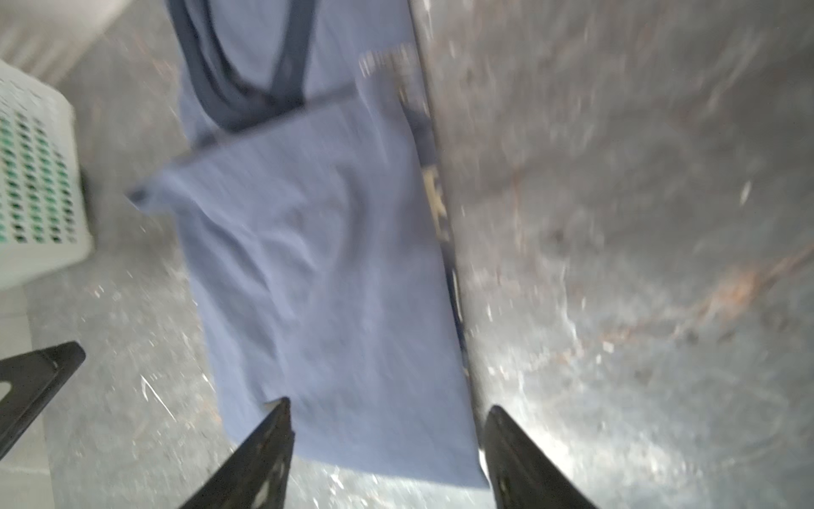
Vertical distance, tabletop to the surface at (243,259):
0.023 m
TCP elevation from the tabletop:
0.084 m
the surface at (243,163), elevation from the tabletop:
0.029 m
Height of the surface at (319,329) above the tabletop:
0.024 m
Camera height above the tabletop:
0.166 m
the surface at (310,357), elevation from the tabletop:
0.023 m
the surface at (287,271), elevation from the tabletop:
0.027 m
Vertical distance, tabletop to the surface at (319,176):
0.015 m
